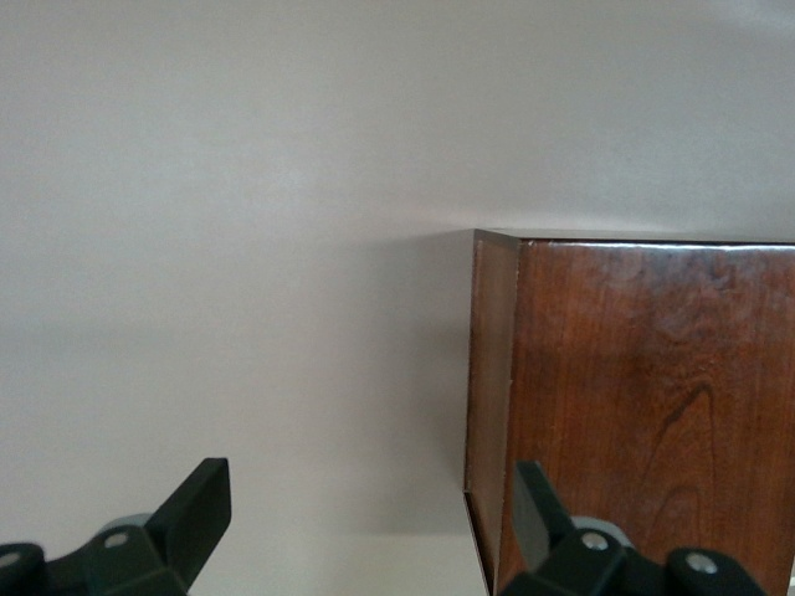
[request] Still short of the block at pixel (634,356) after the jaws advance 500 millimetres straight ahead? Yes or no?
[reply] no
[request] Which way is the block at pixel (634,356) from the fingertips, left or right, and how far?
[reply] right by 195 millimetres
